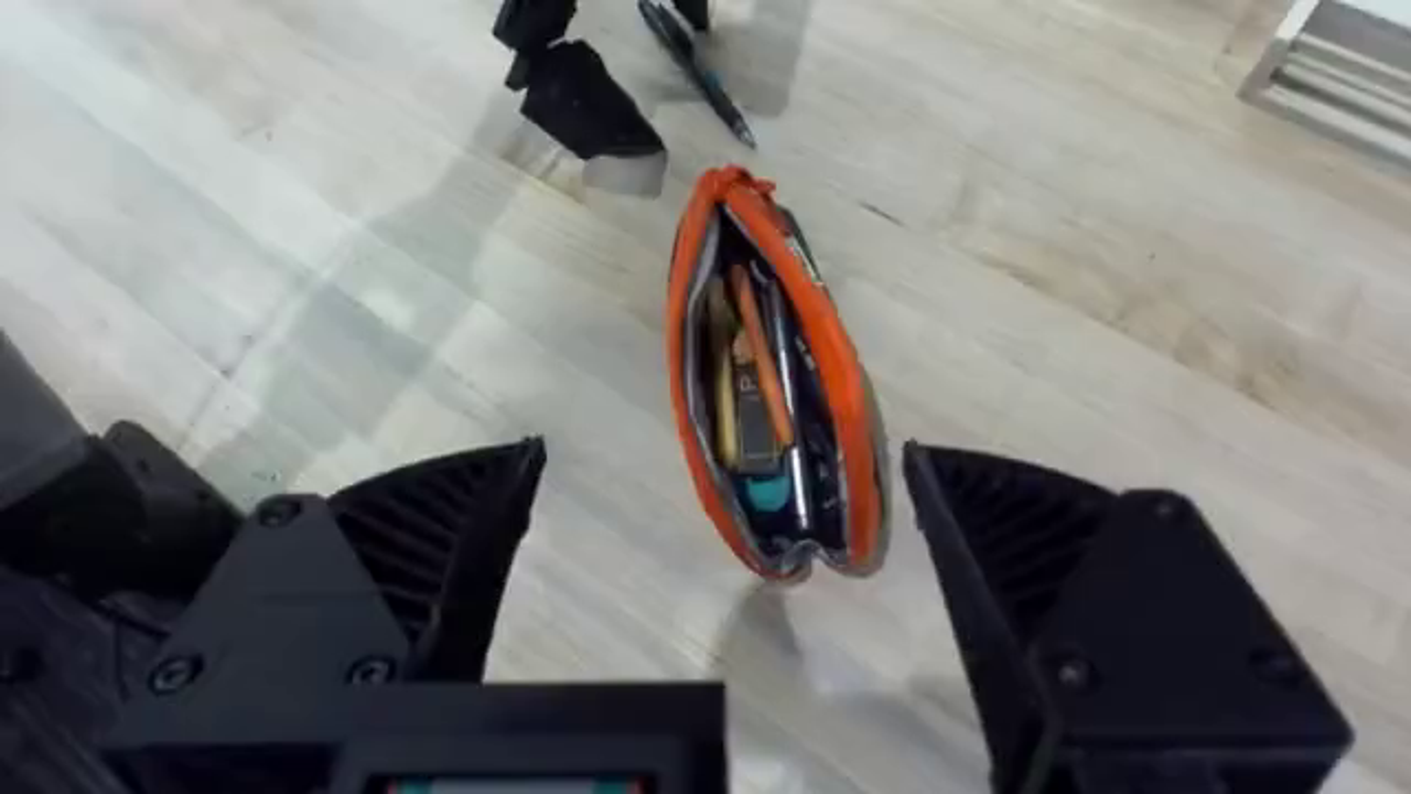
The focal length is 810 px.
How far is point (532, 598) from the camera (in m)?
0.469
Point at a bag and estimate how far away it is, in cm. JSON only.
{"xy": [772, 376], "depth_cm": 43.3}
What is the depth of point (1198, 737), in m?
0.099
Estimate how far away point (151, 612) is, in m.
0.484
